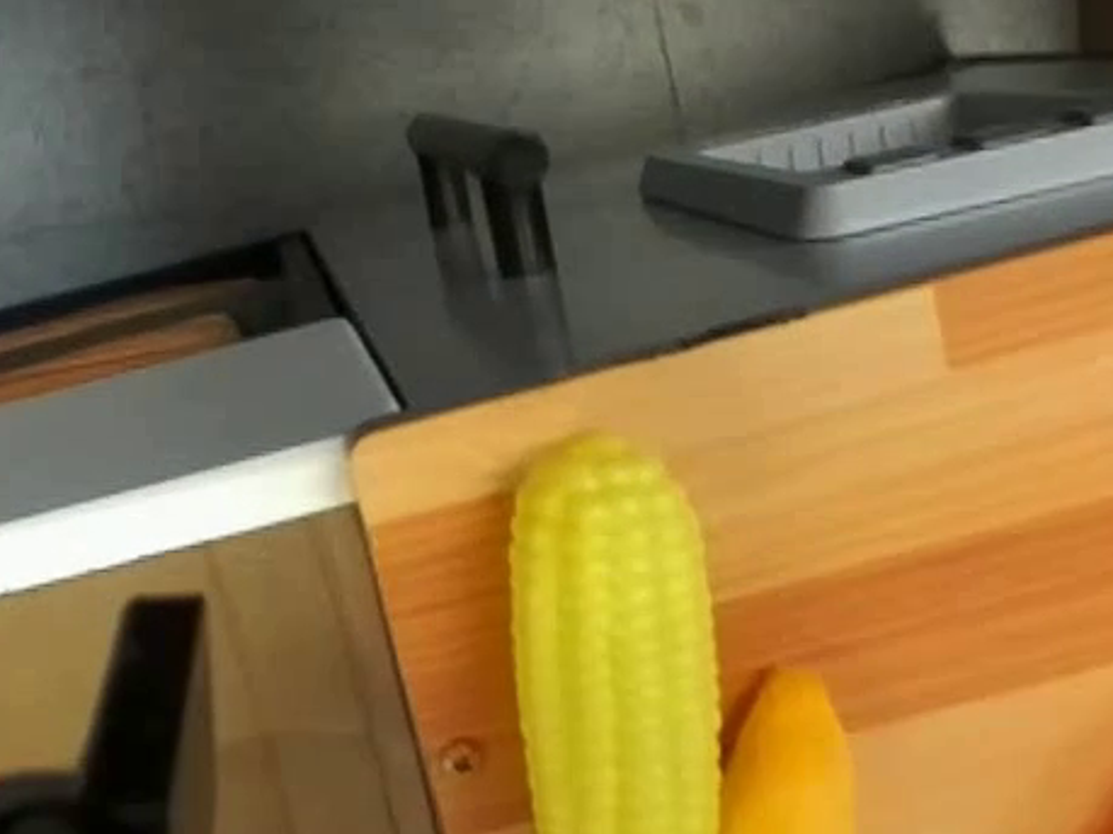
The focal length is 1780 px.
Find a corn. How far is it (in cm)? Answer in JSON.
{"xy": [619, 677], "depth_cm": 28.8}
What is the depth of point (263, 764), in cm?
42.0
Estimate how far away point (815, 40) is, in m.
0.90
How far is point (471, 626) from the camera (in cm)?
32.0
